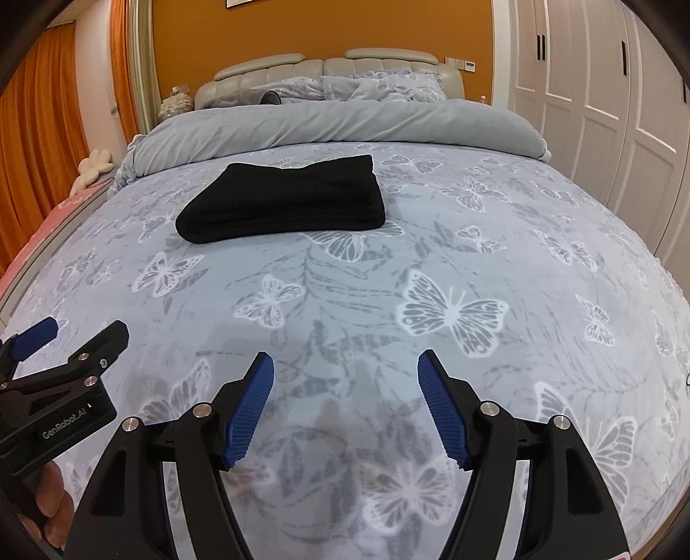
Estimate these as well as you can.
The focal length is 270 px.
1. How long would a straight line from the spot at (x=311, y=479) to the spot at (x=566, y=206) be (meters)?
0.670 m.
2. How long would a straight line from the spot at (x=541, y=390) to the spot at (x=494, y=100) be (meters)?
2.356 m.
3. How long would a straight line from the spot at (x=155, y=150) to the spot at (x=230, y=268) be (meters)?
0.961 m.
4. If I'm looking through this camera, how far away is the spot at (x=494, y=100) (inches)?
59.8 in.
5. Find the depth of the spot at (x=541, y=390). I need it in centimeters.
17.0 cm.
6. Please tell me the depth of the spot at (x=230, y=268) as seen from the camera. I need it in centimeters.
30.7 cm.
